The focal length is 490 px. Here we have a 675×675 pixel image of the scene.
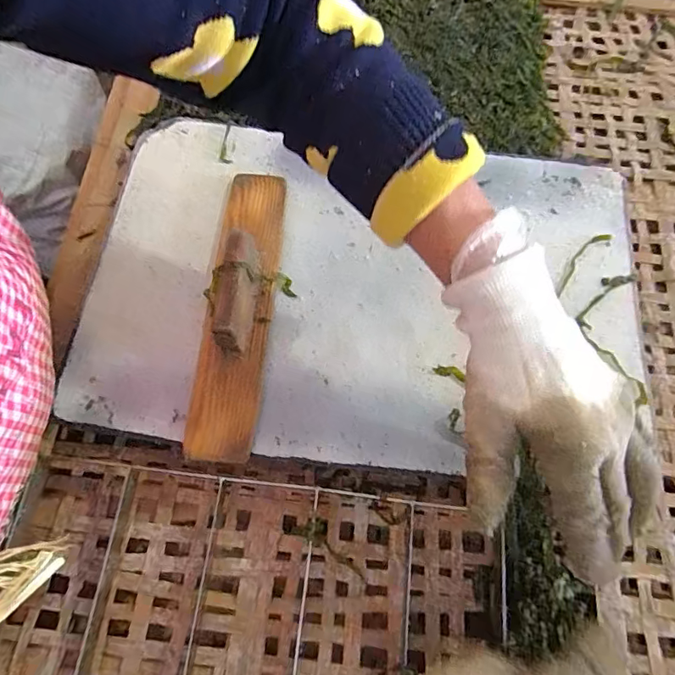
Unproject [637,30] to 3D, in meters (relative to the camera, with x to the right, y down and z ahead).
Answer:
(0.323, -0.330, 0.524)

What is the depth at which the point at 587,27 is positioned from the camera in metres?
0.526

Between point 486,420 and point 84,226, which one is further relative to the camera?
point 84,226

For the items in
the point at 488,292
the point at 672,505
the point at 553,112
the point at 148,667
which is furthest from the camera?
the point at 553,112

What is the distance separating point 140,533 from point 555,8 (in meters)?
0.654

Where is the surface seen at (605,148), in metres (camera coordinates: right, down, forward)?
(0.249, -0.175, 0.451)

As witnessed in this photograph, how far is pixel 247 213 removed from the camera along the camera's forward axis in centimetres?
39.6

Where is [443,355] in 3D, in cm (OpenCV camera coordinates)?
(7.8, 1.4, 36.0)

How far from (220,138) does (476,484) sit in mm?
352

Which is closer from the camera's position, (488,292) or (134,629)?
(488,292)

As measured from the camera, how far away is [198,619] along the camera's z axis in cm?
30.6

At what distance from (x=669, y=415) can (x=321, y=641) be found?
29.9cm

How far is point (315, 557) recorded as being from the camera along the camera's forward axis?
32.3 cm

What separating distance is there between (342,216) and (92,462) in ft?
0.876

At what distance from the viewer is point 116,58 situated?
0.218 m

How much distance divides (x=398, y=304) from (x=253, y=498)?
17.8cm

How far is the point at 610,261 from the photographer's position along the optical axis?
0.382 m

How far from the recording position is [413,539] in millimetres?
329

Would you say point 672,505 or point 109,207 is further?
point 109,207

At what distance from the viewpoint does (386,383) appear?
35.3 centimetres

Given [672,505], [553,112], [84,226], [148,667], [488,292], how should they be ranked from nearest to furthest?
[488,292]
[148,667]
[672,505]
[84,226]
[553,112]

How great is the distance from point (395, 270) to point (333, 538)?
205 mm

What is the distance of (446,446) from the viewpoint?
335mm
